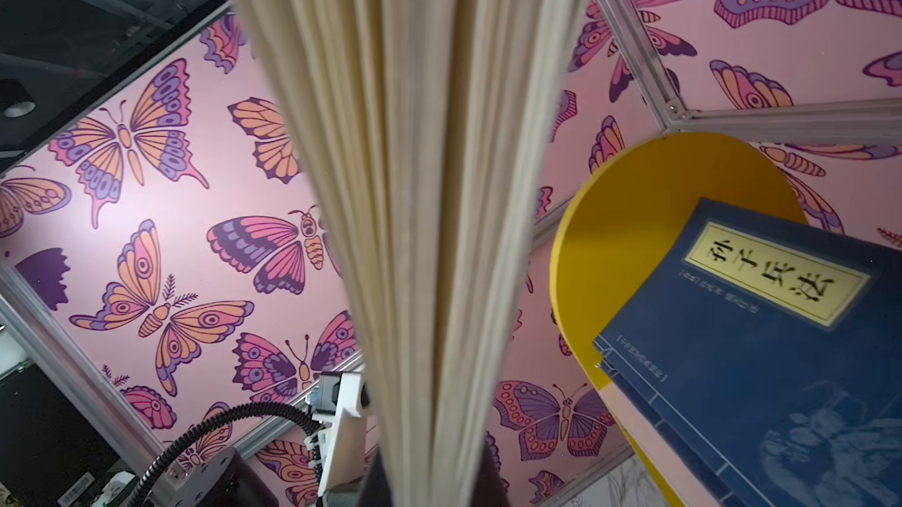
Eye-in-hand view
Query: how far do I still have to push forward to be even with the navy book
[cm] No need to be exact.
Result: That'd be 7 centimetres.
Query: How far laterally do the gripper fingers have to travel to be aligned with the navy book? [cm] No need to be exact.
Result: For the navy book: 18 centimetres to the right.
